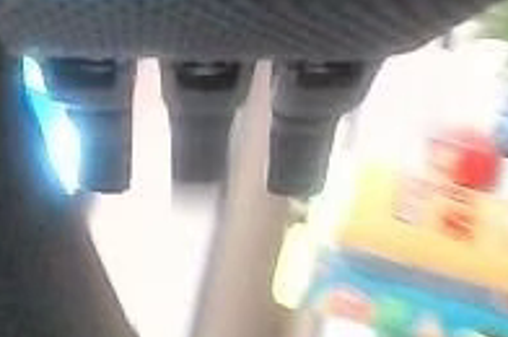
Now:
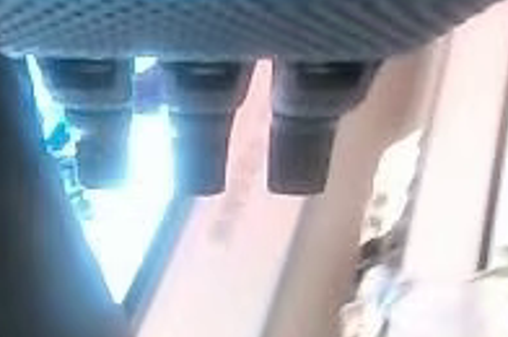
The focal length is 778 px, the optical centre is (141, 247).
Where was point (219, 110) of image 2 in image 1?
on the gripper
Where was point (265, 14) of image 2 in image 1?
on the gripper
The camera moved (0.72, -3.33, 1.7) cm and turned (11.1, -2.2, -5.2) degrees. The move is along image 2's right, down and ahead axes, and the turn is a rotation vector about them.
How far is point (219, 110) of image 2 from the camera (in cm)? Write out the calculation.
In image 1: it moves with the camera, so can't triangulate
Depth by eye: about 13.7 cm
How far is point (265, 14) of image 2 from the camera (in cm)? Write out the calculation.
In image 1: it moves with the camera, so can't triangulate
Depth by eye: about 7.3 cm
